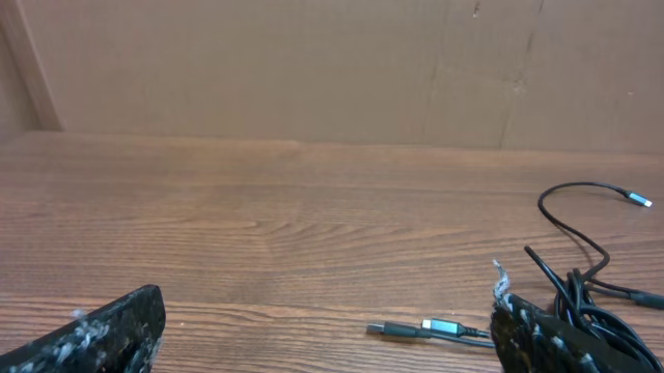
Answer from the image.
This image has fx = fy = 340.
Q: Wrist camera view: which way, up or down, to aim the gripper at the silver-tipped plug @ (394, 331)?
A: down
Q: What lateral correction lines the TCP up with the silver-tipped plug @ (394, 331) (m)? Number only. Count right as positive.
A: +0.051
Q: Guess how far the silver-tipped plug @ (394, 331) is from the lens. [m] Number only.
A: 0.273
